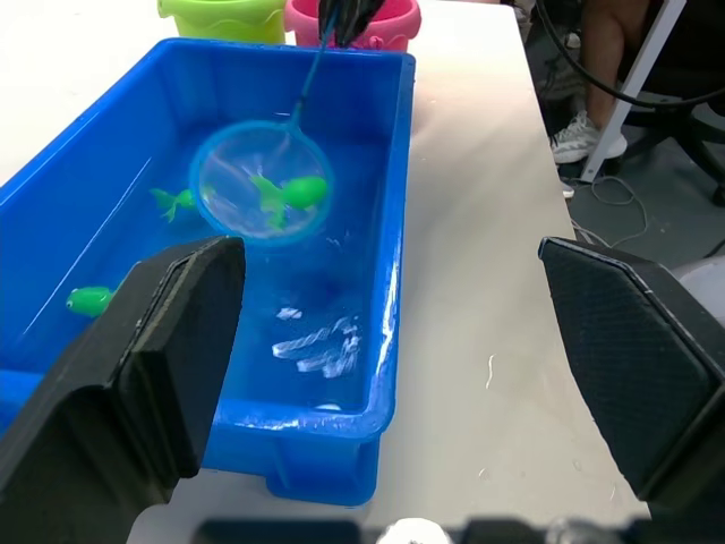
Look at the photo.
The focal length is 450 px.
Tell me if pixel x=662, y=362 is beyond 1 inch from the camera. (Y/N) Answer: Y
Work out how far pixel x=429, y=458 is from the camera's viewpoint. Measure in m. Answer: 0.19 meters
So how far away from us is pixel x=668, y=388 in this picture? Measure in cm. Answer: 6 centimeters
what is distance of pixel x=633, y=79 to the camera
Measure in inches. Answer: 45 inches
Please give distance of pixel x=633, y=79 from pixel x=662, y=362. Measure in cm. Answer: 139 centimeters
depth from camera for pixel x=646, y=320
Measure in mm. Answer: 65 millimeters
